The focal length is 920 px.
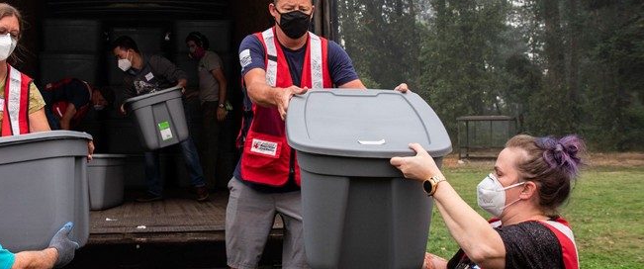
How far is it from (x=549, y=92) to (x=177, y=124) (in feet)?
88.3

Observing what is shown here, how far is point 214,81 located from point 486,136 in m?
27.0

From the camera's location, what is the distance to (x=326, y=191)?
9.61ft

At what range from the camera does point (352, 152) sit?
282cm

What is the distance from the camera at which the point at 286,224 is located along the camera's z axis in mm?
3967

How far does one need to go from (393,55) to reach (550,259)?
4129cm

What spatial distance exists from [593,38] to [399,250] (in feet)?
103

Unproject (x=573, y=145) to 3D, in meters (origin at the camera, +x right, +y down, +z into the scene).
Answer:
(0.75, 0.03, 2.71)

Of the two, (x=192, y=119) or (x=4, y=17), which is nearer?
(x=4, y=17)

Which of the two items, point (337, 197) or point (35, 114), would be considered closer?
point (337, 197)

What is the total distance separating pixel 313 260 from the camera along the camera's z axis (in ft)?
9.96

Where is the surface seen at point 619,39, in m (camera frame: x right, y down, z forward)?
(9.38, -3.01, 28.62)

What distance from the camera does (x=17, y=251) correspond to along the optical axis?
3196 millimetres

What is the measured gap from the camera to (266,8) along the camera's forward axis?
20.9 ft

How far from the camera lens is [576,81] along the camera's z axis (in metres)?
33.8

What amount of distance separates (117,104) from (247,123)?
13.5 ft

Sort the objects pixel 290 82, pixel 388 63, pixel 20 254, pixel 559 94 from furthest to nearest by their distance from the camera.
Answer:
pixel 388 63, pixel 559 94, pixel 290 82, pixel 20 254

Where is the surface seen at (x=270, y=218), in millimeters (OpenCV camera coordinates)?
(-218, 355, 3902)

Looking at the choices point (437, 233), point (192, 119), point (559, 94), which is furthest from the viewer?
point (559, 94)

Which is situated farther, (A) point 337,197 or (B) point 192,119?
(B) point 192,119

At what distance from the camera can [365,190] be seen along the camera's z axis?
2888mm

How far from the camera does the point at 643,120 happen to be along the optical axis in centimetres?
2821

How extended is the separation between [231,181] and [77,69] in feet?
13.6
